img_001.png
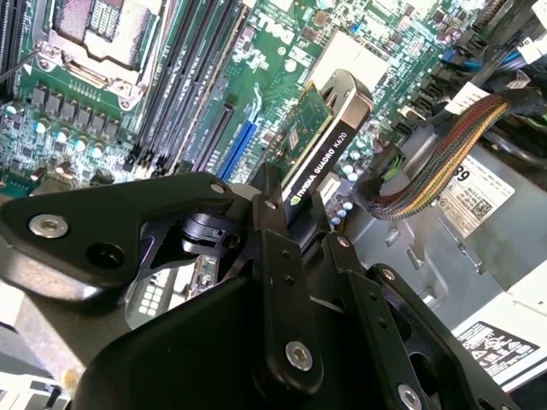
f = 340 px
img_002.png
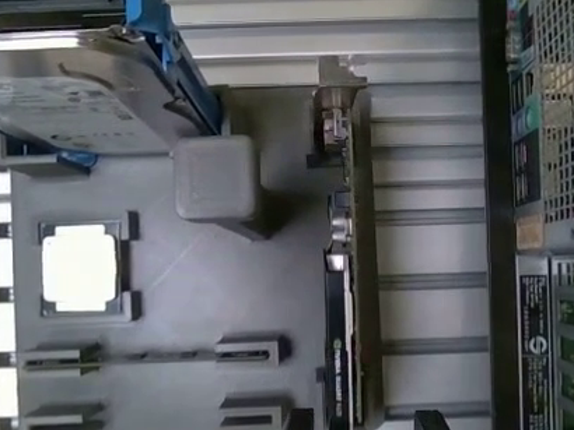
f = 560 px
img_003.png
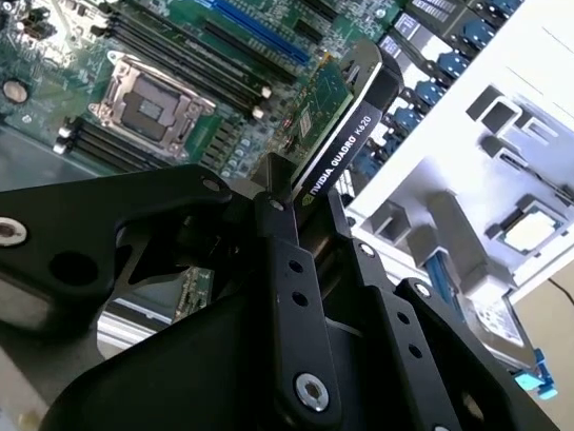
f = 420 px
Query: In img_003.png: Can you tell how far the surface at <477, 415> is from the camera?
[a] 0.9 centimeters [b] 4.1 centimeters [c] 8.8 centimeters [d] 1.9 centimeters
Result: c
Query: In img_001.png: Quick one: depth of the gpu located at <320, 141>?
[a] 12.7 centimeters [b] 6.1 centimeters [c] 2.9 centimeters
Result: a
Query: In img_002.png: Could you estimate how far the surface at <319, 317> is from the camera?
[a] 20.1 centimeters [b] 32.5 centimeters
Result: b
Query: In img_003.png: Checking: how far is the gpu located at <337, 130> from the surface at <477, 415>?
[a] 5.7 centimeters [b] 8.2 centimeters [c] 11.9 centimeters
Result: b
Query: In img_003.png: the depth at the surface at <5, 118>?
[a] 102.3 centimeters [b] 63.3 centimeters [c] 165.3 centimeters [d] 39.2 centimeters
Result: d
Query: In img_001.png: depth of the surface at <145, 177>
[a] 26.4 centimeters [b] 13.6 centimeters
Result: a
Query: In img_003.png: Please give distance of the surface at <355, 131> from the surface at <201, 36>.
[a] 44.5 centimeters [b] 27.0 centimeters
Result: b
